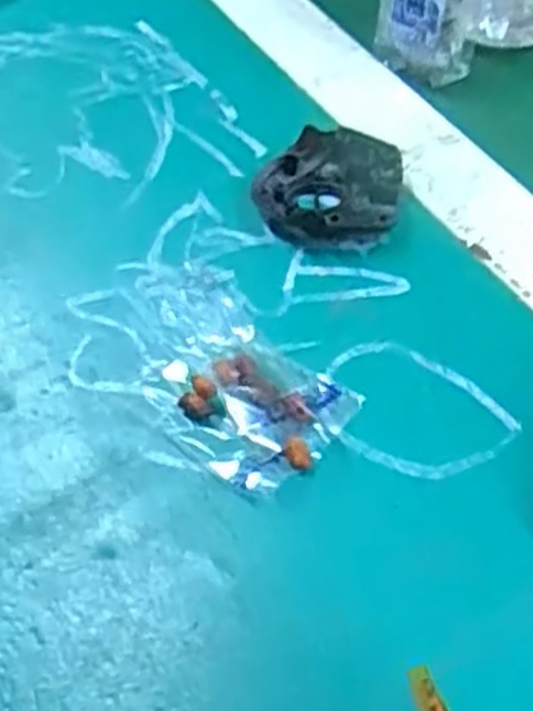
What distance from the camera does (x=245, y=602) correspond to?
28.8 centimetres

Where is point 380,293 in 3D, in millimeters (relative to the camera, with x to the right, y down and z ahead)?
(44, -23, 359)

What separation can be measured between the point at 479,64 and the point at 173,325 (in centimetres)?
20.5

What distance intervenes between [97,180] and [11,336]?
9.1 cm

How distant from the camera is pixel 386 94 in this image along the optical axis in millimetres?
443

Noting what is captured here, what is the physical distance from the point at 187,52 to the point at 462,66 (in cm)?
13.3

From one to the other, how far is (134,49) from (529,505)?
0.30 m

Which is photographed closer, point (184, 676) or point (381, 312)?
point (184, 676)

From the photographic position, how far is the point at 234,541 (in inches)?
11.77

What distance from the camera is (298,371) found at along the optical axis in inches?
13.23

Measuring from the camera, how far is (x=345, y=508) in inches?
11.97

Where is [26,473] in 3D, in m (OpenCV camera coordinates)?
(-0.085, 0.042, 0.325)

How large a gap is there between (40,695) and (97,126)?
26.4cm

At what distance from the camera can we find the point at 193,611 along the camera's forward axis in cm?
28.6

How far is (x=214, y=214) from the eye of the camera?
15.49 inches

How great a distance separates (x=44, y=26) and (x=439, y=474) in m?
0.32

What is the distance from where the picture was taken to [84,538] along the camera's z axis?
306 millimetres

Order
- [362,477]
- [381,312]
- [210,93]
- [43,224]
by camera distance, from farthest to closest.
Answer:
[210,93], [43,224], [381,312], [362,477]

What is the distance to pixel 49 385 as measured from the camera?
13.70 inches

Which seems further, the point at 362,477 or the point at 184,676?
the point at 362,477

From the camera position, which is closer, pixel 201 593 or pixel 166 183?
pixel 201 593

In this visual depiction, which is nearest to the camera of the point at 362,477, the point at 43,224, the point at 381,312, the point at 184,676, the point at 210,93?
the point at 184,676

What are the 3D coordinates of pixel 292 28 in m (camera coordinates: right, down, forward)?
(0.013, -0.159, 0.467)
